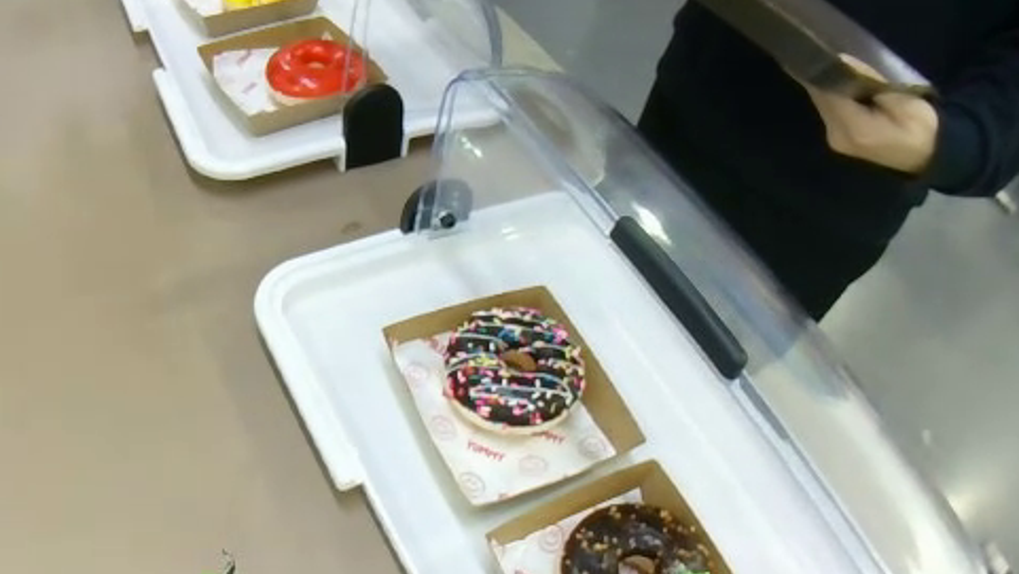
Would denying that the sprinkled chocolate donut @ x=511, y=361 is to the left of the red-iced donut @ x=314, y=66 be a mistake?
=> No.
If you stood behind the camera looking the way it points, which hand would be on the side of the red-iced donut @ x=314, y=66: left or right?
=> Left.
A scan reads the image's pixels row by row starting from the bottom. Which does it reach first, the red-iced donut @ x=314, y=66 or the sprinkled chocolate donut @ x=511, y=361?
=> The sprinkled chocolate donut.
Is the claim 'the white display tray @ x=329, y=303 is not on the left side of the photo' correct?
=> No.
